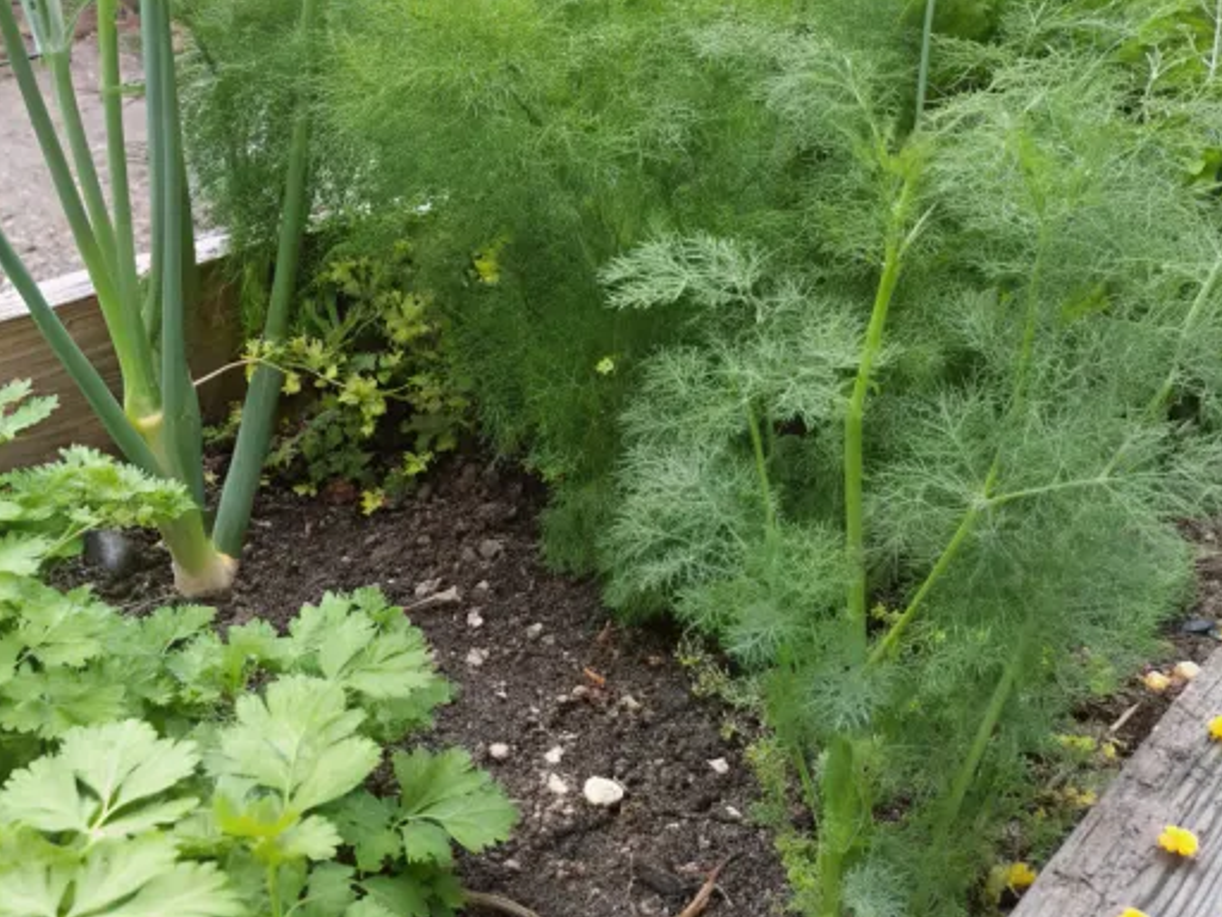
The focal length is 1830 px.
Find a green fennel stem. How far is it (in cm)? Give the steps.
Pixel: (860, 428)
Opposite edges: (850, 657), (908, 170)
Size in pixels = √((908 − 850)² + (657 − 170)²) = 490 px
Physical size ≈ 25.0 cm
Depth = focal length × physical size / size in pixels = 1830 × 25.0 / 490 = 93.4 cm
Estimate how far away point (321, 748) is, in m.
0.888
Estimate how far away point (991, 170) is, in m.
0.989
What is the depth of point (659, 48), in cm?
117.8
